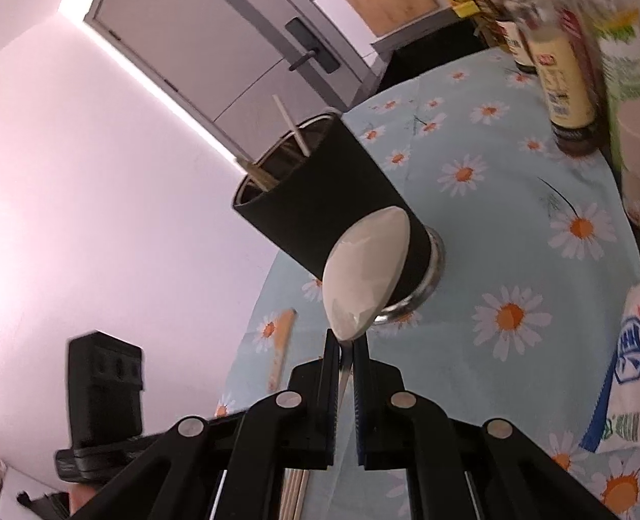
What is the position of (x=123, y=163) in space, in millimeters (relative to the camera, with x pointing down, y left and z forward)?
(-466, 969, 1254)

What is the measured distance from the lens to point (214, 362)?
1.493 m

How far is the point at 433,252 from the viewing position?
0.278 m

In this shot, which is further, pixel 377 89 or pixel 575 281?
pixel 377 89

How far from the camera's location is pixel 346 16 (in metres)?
0.873

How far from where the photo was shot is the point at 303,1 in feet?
2.805

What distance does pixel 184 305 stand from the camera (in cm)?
143.0

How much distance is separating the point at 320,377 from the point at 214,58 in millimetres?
1529

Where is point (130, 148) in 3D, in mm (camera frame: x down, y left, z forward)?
(-551, 953, 1281)

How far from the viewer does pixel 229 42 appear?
42.69 inches

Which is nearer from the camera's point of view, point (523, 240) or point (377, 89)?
point (523, 240)

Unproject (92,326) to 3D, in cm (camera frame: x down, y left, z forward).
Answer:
(28.6, 101.5, 108.9)

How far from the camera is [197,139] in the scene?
5.093 feet

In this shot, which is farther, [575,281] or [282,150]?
[282,150]

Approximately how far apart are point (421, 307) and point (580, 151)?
227mm

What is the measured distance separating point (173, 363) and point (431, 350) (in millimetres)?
1424

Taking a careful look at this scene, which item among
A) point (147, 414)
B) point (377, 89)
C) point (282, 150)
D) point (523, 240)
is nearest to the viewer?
point (523, 240)

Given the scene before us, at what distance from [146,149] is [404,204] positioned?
1.537 metres

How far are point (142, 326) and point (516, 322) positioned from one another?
146.0 centimetres

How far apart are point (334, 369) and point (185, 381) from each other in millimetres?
1539

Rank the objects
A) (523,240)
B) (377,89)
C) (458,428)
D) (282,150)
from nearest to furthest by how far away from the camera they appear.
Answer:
(458,428)
(523,240)
(282,150)
(377,89)

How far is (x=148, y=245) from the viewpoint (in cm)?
132.9

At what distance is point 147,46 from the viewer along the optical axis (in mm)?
1118
